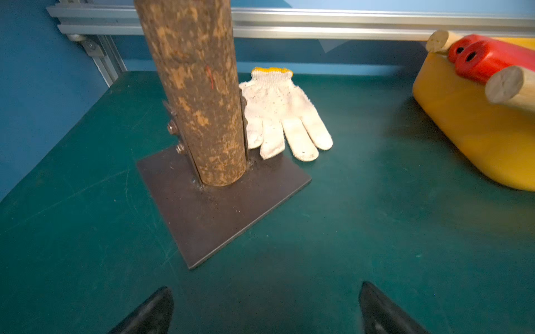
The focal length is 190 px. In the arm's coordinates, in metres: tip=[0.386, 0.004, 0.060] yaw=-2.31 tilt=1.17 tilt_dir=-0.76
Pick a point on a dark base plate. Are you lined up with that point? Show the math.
Dark base plate: pixel (207, 213)
Where the gripper would land if it went straight down: (261, 304)
Error right in the picture ≈ -0.051 m
Error up in the picture ≈ 0.066 m
Picture right, in the arm's axes = (cos(yaw), sin(yaw)) = (cos(-2.31), sin(-2.31)) = (-0.674, -0.739)
Picture up, in the arm's axes = (-sin(yaw), cos(yaw)) = (0.739, -0.674)
Move = error right × picture right + error up × picture up = -0.051 × (-0.674, -0.739) + 0.066 × (0.739, -0.674) = (0.083, -0.007) m
Goal = tip + move = (0.386, 0.004) + (0.083, -0.007) = (0.469, -0.003) m
Distance to move = √(0.083² + (-0.007)²) = 0.083 m
Lined up (within 0.02 m)? 0.083 ≥ 0.02, so no
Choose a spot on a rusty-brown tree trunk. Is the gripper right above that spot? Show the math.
Rusty-brown tree trunk: pixel (186, 27)
Where the gripper would land if it went straight down: (261, 304)
Error right in the picture ≈ -0.041 m
Error up in the picture ≈ 0.093 m
Picture right, in the arm's axes = (cos(yaw), sin(yaw)) = (cos(-2.31), sin(-2.31)) = (-0.674, -0.739)
Picture up, in the arm's axes = (-sin(yaw), cos(yaw)) = (0.739, -0.674)
Move = error right × picture right + error up × picture up = -0.041 × (-0.674, -0.739) + 0.093 × (0.739, -0.674) = (0.096, -0.032) m
Goal = tip + move = (0.386, 0.004) + (0.096, -0.032) = (0.482, -0.028) m
Distance to move = √(0.096² + (-0.032)²) = 0.101 m
Lined up (within 0.02 m)? 0.101 ≥ 0.02, so no
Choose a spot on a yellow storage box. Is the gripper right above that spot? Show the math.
Yellow storage box: pixel (457, 115)
Where the gripper would land if it went straight down: (261, 304)
Error right in the picture ≈ 0.225 m
Error up in the picture ≈ 0.172 m
Picture right, in the arm's axes = (cos(yaw), sin(yaw)) = (cos(-2.31), sin(-2.31)) = (-0.674, -0.739)
Picture up, in the arm's axes = (-sin(yaw), cos(yaw)) = (0.739, -0.674)
Move = error right × picture right + error up × picture up = 0.225 × (-0.674, -0.739) + 0.172 × (0.739, -0.674) = (-0.025, -0.282) m
Goal = tip + move = (0.386, 0.004) + (-0.025, -0.282) = (0.361, -0.278) m
Distance to move = √((-0.025)² + (-0.282)²) = 0.283 m
Lined up (within 0.02 m)? 0.283 ≥ 0.02, so no
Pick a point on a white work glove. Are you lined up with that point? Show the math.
White work glove: pixel (279, 108)
Where the gripper would land if it went straight down: (261, 304)
Error right in the picture ≈ 0.024 m
Error up in the picture ≈ 0.222 m
Picture right, in the arm's axes = (cos(yaw), sin(yaw)) = (cos(-2.31), sin(-2.31)) = (-0.674, -0.739)
Picture up, in the arm's axes = (-sin(yaw), cos(yaw)) = (0.739, -0.674)
Move = error right × picture right + error up × picture up = 0.024 × (-0.674, -0.739) + 0.222 × (0.739, -0.674) = (0.148, -0.167) m
Goal = tip + move = (0.386, 0.004) + (0.148, -0.167) = (0.534, -0.163) m
Distance to move = √(0.148² + (-0.167)²) = 0.223 m
Lined up (within 0.02 m)? 0.223 ≥ 0.02, so no
